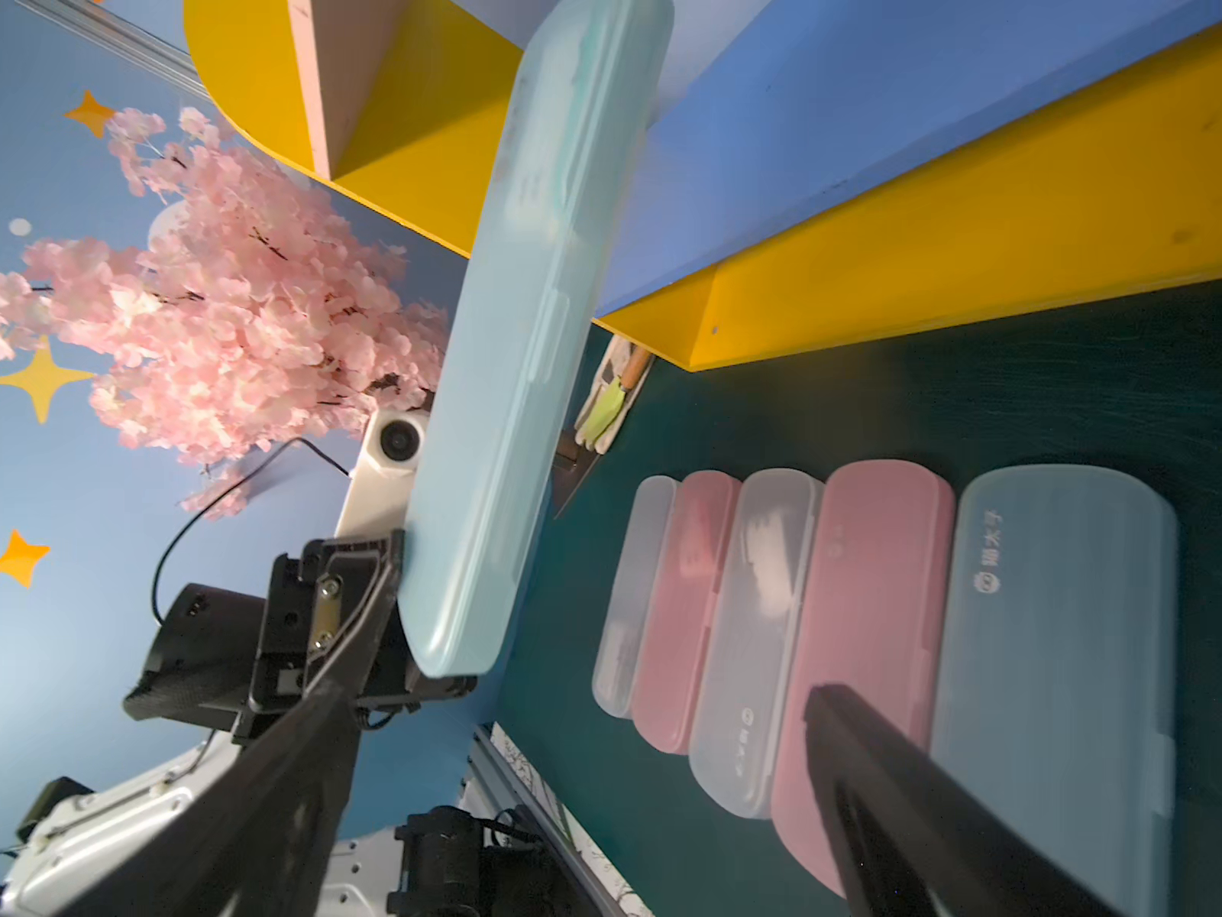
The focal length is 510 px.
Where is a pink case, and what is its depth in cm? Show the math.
Position in the image: (882, 536)
Endpoints: (793, 665), (933, 688)
Apparent span = √((933 − 793)² + (688 − 665)²) = 142 px
Real span ≈ 7.6 cm
Depth = focal length × real span / apparent span = 510 × 7.6 / 142 = 27.3 cm
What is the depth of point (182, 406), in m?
0.56
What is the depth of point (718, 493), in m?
0.44
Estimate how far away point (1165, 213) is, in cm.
24.0
